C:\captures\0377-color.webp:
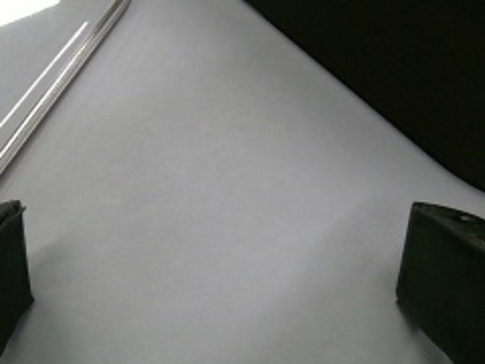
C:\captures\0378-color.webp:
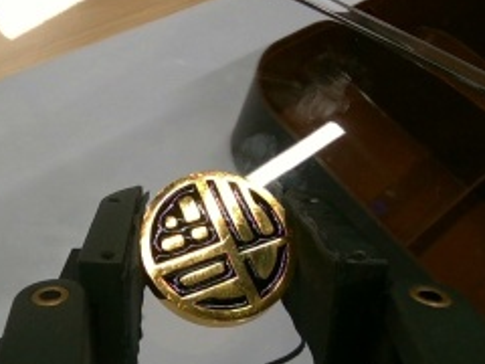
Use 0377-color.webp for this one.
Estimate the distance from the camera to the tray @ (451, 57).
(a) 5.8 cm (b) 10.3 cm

b

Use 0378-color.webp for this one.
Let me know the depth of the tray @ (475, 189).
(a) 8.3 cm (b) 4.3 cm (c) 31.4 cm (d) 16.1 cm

c

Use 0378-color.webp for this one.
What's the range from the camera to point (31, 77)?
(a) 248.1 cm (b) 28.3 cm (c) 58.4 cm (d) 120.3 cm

b

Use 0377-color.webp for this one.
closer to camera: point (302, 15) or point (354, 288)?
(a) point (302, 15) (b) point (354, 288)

b

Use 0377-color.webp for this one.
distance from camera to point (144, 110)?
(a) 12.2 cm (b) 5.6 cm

a

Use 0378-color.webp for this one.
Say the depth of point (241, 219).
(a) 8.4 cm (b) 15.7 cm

a

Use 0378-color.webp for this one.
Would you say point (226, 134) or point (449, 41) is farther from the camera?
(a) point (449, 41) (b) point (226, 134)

a

